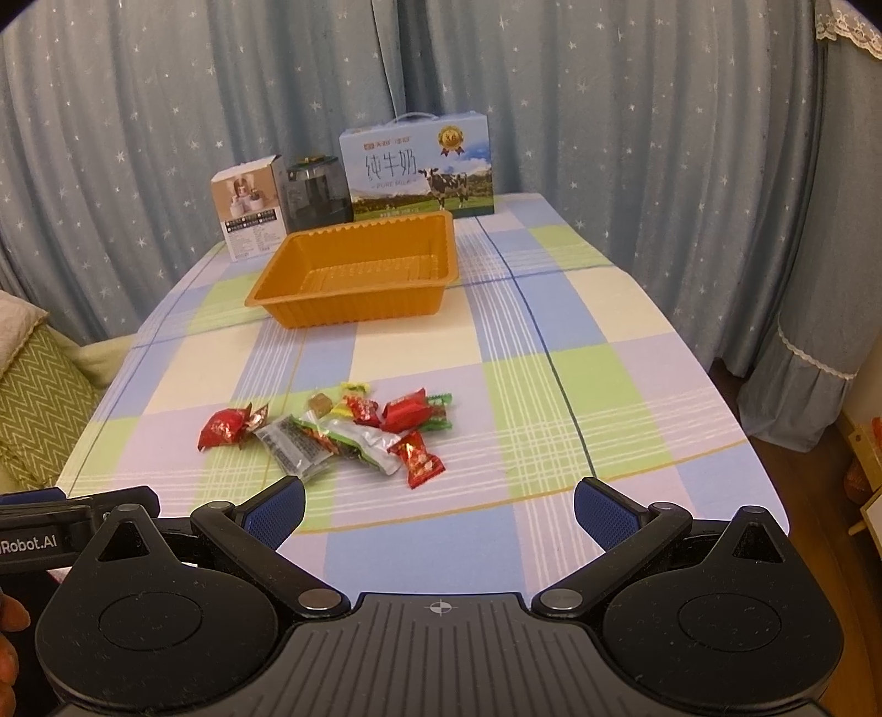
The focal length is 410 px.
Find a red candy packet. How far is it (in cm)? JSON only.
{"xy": [424, 466], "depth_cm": 34.0}
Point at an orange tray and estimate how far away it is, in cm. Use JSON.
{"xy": [390, 267], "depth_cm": 62.7}
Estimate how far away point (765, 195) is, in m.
0.865
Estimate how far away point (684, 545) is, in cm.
7.4
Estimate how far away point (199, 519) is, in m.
0.076
